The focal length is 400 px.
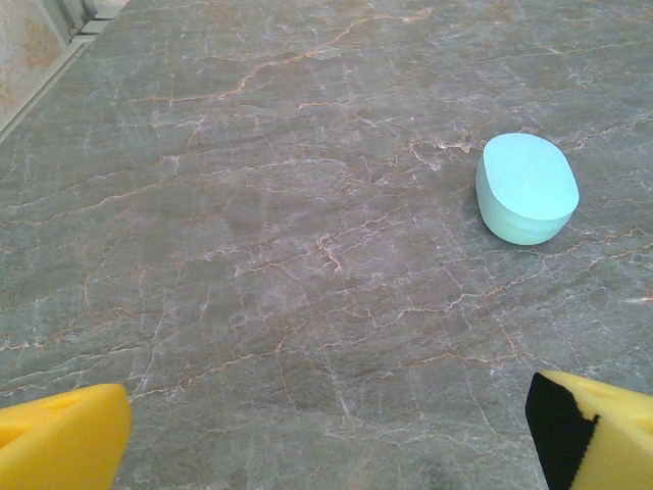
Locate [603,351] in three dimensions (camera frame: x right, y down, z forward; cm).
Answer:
(11.4, 4.3, 16.1)

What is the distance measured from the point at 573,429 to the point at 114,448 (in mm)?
96

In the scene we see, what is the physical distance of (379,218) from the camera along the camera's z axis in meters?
0.21

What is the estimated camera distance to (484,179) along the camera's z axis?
193 mm

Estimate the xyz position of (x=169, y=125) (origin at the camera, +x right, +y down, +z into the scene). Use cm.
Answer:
(-10.1, -8.0, 26.5)

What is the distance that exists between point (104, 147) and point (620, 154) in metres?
0.31

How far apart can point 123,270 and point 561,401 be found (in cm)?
18.7

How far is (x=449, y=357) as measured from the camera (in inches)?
6.42

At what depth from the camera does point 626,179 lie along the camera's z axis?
8.53 inches

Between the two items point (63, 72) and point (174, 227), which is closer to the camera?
point (174, 227)

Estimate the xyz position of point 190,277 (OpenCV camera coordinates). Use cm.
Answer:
(-6.3, 1.5, 19.2)

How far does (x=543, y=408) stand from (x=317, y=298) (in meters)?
0.11

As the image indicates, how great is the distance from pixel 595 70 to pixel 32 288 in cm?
37.3

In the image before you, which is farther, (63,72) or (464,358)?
(63,72)

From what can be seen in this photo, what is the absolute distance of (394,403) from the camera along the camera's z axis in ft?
0.50

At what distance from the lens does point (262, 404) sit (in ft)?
0.51

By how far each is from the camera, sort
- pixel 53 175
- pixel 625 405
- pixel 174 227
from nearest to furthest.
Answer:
pixel 625 405, pixel 174 227, pixel 53 175

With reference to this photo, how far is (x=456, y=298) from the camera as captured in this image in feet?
0.59

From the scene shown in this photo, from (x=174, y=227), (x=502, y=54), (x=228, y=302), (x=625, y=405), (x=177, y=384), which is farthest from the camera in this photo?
(x=502, y=54)

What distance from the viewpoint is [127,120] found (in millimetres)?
271

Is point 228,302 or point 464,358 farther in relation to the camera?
point 228,302

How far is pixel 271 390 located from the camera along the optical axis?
0.520 ft

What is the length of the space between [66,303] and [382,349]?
14.7cm
